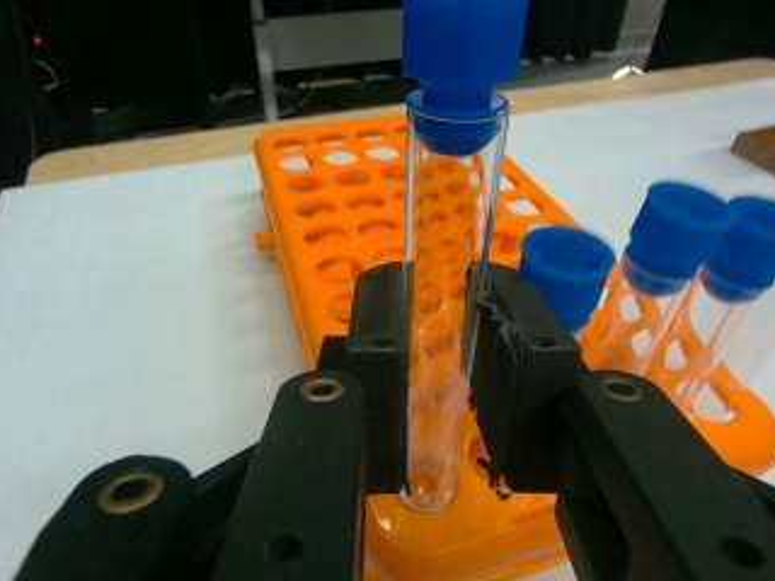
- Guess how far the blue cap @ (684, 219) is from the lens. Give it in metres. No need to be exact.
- 0.09 metres
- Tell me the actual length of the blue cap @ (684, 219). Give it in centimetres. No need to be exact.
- 2 centimetres
